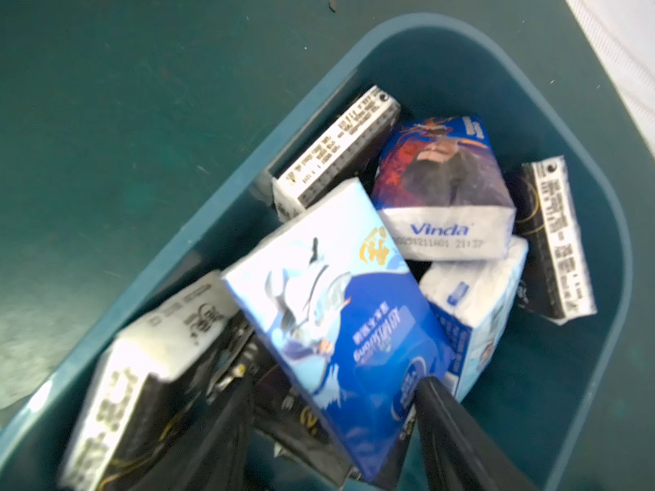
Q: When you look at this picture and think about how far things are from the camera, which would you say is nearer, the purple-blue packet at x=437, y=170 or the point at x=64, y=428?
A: the point at x=64, y=428
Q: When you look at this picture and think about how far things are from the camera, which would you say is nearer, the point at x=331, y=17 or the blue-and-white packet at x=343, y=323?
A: the blue-and-white packet at x=343, y=323
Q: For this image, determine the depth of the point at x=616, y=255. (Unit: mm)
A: 136 millimeters
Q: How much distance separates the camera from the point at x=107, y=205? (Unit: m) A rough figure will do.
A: 0.14 meters
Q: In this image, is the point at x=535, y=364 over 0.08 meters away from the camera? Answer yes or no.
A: yes
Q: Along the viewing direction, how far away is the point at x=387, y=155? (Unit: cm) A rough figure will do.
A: 12 centimeters
